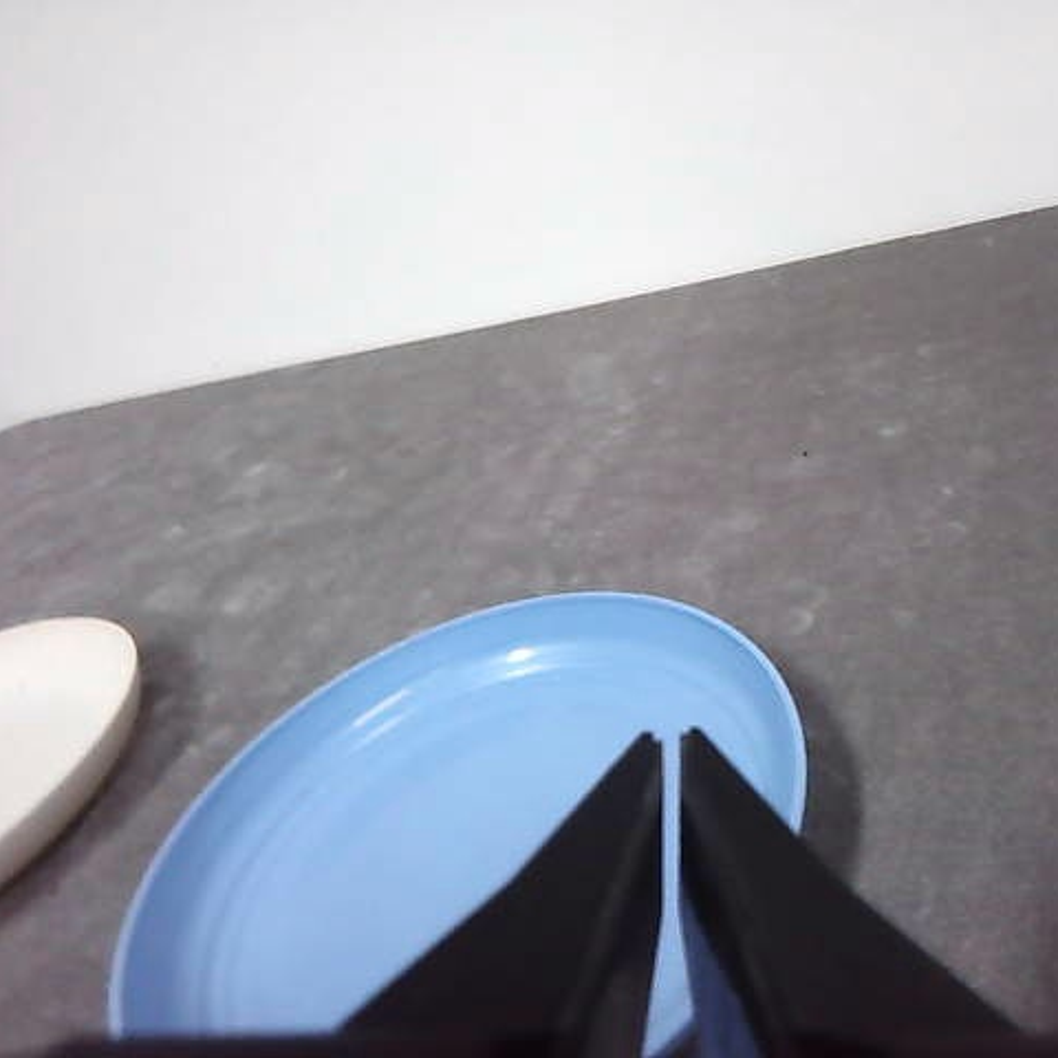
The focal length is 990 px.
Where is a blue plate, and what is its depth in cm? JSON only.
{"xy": [391, 803], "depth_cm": 32.4}
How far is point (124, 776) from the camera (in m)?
0.393
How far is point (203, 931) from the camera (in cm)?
29.1
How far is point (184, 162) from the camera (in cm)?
74.8
